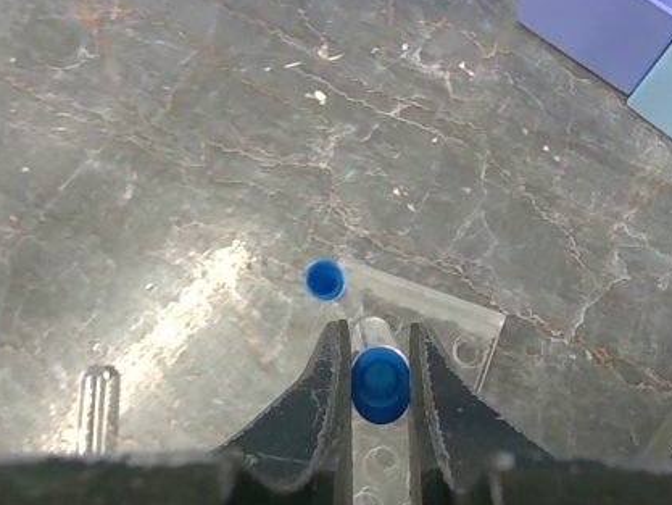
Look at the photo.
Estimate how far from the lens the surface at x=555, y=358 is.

286 mm

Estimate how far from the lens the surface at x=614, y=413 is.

278 mm

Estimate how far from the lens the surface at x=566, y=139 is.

305 mm

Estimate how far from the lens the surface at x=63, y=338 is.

318 mm

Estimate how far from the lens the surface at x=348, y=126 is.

321 mm

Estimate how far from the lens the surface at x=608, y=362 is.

282 mm

